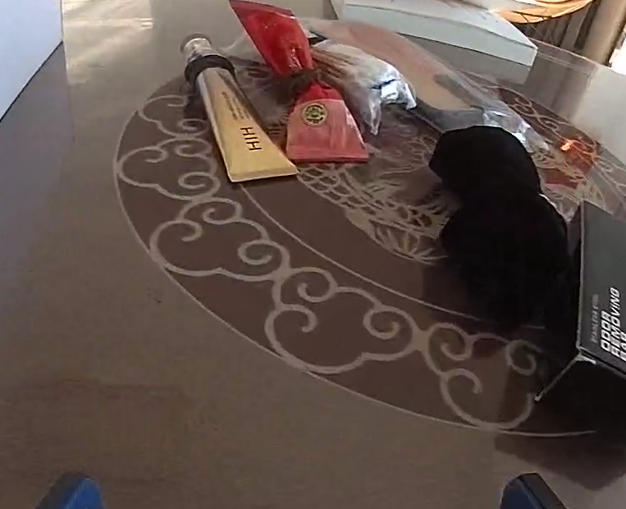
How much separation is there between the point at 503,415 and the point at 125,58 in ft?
1.139

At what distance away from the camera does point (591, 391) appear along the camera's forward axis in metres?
0.162

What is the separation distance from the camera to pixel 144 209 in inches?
8.82

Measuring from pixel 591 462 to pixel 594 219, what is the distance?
115 mm

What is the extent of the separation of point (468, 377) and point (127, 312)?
133 millimetres

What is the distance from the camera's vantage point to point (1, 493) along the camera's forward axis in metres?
0.122

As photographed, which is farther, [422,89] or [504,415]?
[422,89]

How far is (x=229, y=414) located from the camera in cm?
15.8

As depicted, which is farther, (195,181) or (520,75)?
(520,75)

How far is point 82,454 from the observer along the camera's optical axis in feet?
0.452

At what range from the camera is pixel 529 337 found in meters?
0.206

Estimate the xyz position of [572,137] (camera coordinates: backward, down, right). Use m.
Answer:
(-0.382, -0.106, 0.218)

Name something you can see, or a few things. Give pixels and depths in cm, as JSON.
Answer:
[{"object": "flat white box", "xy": [425, 6], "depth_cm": 49.9}, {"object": "gold tube", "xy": [240, 125], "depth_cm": 26.8}, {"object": "red pouch", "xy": [310, 96], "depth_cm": 27.3}]

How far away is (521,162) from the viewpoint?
0.237m

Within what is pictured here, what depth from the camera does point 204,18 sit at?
1.429 feet

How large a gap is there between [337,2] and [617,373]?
46.6 centimetres

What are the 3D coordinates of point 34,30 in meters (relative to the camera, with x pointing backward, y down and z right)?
(-0.302, -0.171, -0.197)

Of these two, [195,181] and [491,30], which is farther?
[491,30]
